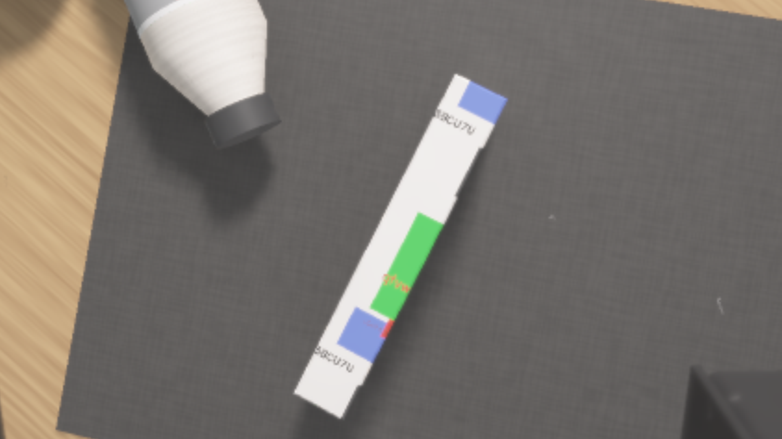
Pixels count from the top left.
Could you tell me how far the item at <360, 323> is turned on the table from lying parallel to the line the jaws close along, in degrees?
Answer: 63
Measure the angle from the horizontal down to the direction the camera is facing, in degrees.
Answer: 84
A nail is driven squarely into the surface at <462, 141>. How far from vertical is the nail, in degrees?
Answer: 0
